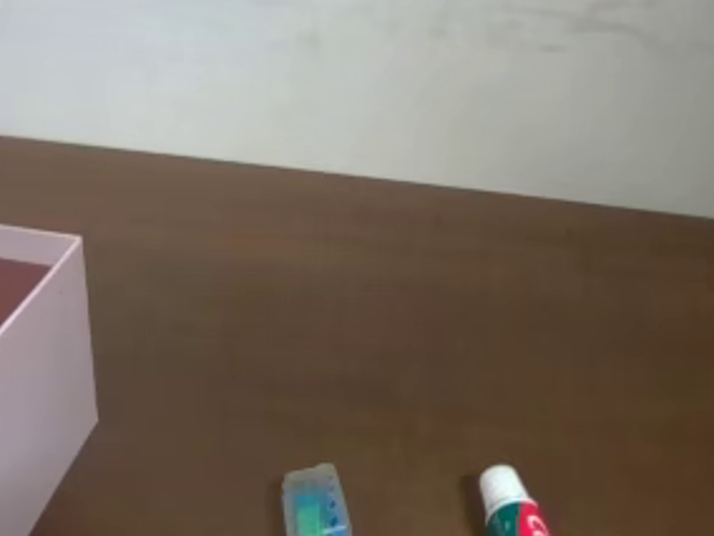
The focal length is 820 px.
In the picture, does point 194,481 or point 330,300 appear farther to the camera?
point 330,300

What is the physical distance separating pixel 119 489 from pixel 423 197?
13.58 inches

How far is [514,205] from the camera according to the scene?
24.20 inches

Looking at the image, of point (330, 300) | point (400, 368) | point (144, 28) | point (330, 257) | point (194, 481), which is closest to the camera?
point (194, 481)

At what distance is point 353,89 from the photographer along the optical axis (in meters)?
0.595

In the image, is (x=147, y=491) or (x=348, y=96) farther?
(x=348, y=96)

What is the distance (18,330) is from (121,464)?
0.095 meters

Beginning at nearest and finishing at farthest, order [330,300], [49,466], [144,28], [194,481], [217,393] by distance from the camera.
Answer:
[49,466] < [194,481] < [217,393] < [330,300] < [144,28]

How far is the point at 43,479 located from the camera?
31.1cm

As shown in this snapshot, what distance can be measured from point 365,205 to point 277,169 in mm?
84

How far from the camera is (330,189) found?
1.991ft

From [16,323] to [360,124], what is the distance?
0.380 meters

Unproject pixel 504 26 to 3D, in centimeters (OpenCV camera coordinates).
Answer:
(10.2, -16.7, 56.2)

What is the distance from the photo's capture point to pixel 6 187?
1.838 ft

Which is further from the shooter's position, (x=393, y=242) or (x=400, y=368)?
(x=393, y=242)

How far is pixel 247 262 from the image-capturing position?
1.646 ft

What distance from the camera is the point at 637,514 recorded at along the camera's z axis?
344 millimetres

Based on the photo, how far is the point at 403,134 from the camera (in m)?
0.609

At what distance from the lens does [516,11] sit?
0.557 meters

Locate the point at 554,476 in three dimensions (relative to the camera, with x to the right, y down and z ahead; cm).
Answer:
(8.7, 9.2, 36.1)

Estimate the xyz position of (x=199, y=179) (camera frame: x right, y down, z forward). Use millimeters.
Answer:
(-115, -65, 599)

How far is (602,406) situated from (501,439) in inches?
2.50

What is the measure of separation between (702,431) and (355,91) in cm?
33.4
